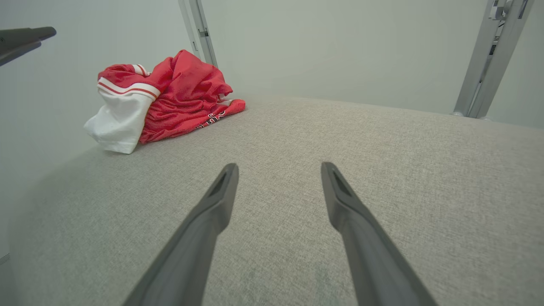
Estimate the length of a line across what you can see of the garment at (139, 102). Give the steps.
Actual span ≈ 23.8 cm
Edge pixels: (88, 120), (222, 74)
Span in pixels = √((222 − 88)² + (120 − 74)²) = 142 px
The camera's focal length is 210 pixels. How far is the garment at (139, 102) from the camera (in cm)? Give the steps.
Distance from the camera = focal length × actual span / span in pixels = 210 × 23.8 / 142 = 35.2 cm
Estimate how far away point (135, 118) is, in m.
0.307
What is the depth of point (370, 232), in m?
0.070
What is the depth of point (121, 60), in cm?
67.9
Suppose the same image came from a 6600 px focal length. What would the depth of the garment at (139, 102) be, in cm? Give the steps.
Distance from the camera = focal length × actual span / span in pixels = 6600 × 23.8 / 142 = 1106.2 cm
